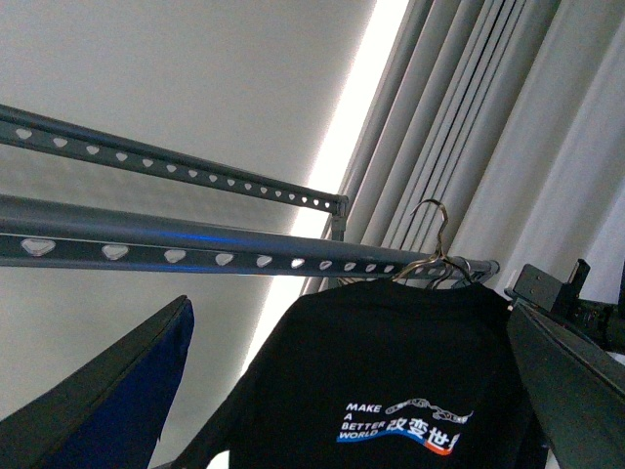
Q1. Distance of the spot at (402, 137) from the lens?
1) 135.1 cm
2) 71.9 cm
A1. 1

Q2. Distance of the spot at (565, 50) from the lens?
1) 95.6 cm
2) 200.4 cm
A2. 1

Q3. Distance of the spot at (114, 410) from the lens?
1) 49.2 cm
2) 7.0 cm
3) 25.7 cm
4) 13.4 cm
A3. 2

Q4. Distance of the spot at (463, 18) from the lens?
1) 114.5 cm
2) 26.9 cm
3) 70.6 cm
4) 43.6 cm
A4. 1

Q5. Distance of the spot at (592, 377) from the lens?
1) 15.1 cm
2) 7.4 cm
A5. 2

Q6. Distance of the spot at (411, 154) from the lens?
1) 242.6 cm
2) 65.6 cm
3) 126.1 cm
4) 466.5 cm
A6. 3

